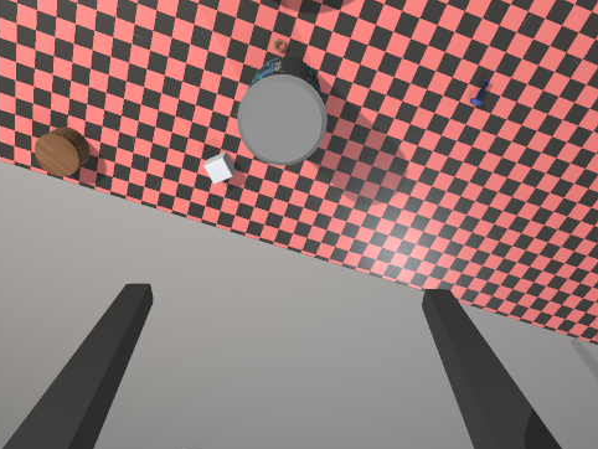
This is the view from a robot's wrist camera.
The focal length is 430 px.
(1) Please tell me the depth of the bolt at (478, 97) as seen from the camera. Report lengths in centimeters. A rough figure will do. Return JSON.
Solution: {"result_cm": 42}
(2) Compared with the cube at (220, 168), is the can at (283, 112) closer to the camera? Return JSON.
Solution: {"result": true}
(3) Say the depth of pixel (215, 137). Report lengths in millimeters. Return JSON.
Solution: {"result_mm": 443}
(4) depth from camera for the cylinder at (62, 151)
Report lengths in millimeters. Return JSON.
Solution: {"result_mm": 422}
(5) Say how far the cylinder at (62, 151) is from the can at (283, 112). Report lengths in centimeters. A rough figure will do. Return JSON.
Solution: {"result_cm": 25}
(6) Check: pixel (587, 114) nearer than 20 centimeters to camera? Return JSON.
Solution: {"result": false}
